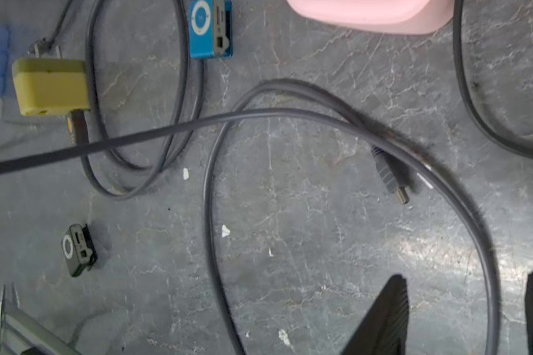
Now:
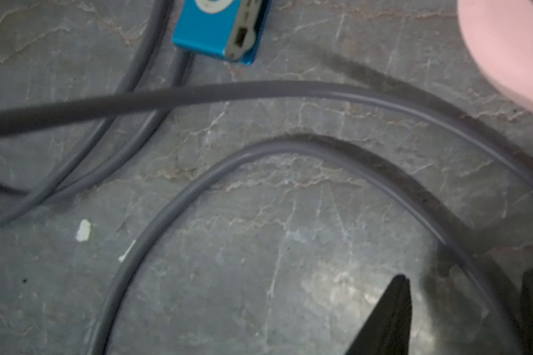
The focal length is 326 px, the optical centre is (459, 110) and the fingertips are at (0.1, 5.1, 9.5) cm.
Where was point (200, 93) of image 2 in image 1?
[213, 81]
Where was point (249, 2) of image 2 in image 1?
[218, 21]
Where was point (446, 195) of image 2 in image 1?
[329, 87]
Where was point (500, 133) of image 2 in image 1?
[345, 45]
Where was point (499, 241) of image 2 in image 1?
[355, 100]
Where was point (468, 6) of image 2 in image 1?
out of view
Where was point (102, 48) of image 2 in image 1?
[165, 77]
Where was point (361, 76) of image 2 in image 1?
[280, 41]
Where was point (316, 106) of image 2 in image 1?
[265, 66]
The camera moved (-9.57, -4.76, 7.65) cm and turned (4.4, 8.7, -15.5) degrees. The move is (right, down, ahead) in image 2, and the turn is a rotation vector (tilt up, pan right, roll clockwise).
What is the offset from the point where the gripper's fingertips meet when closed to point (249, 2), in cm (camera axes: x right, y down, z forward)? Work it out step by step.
Match in image 1: (218, 21)
Lens distortion: small, but non-square pixels can throw off triangulation
Estimated depth ≈ 12.0 cm
Right of the camera ≈ -7.8 cm
Down from the camera ≈ -3.7 cm
From the fingertips = (right, down, depth) - fingertips = (-7.8, -3.7, 12.0) - (0.1, 5.1, 9.5) = (-7.9, -8.8, 2.5) cm
Is that point where the fingertips would close? no
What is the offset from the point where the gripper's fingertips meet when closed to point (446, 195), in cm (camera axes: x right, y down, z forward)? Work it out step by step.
Match in image 1: (329, 87)
Lens distortion: small
Without the rotation = (329, 87) rotated by (-4.4, -8.7, 15.5) degrees = (278, 68)
Shift in x = 278 - 446 = -168 px
Pixels from centre = 278 - 459 = -181 px
Depth = (focal length · move right - pixels from centre · move ahead) / shift = (326 · (-9.57) - (-181) · 7.65) / (-168) = (-3119.82 - (-1384.65)) / (-168) = -1735.17 / (-168) = 10.3 cm
Right of the camera ≈ -0.4 cm
Down from the camera ≈ 2.5 cm
From the fingertips = (right, down, depth) - fingertips = (-0.4, 2.5, 10.3) - (0.1, 5.1, 9.5) = (-0.5, -2.6, 0.8) cm
Is that point where the fingertips would close? no
